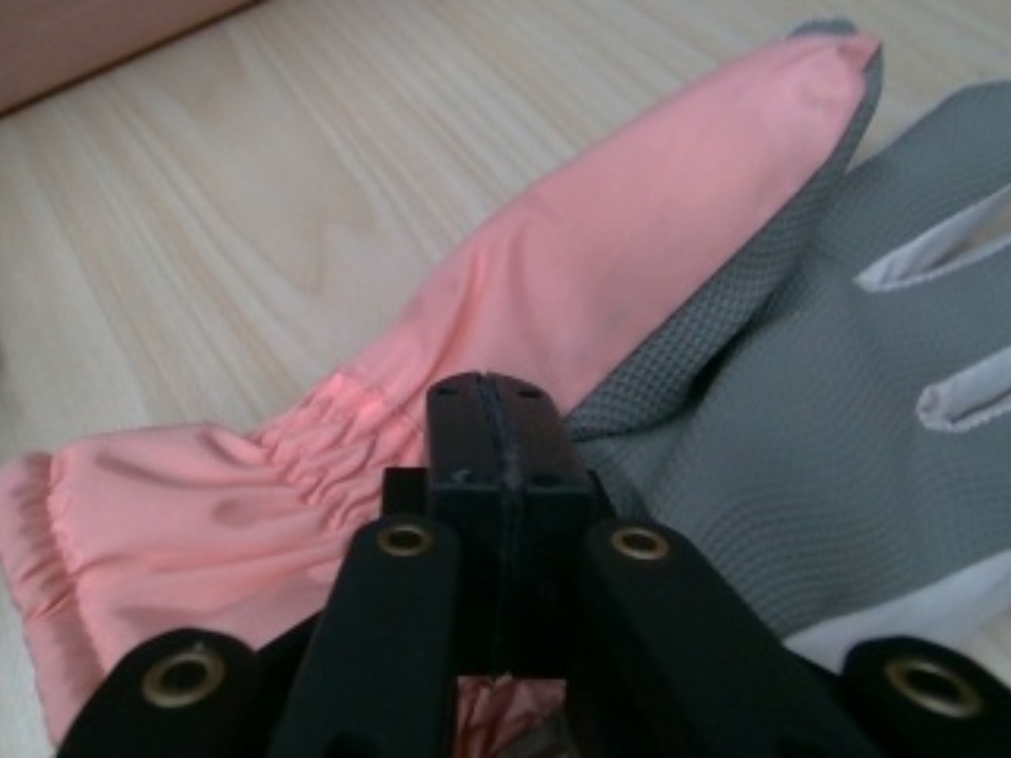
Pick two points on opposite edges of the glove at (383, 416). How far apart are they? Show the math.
Real size ≈ 14.3 cm
Edges: (23, 617), (848, 158)
Size in the image = √((848 − 23)² + (617 − 158)²) = 944 px
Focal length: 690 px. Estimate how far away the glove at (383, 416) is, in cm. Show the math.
Depth = focal length × real size ÷ size in the image = 690 × 14.3 ÷ 944 = 10.5 cm
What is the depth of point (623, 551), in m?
0.067
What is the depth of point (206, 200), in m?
0.189
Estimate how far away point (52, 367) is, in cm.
16.9
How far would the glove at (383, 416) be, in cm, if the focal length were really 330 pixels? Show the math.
Depth = focal length × real size ÷ size in the image = 330 × 14.3 ÷ 944 = 5.0 cm
